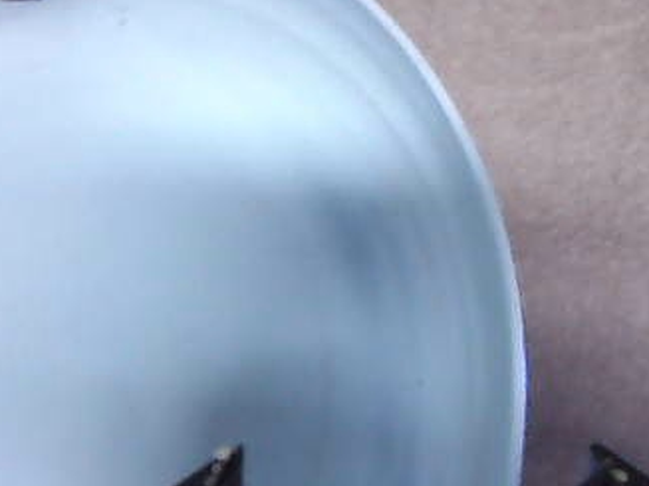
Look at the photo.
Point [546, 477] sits 264 millimetres from the camera.
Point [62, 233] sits 201 millimetres from the camera.
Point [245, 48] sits 186 millimetres from the camera.
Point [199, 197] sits 195 millimetres from the camera.
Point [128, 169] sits 199 millimetres from the camera.
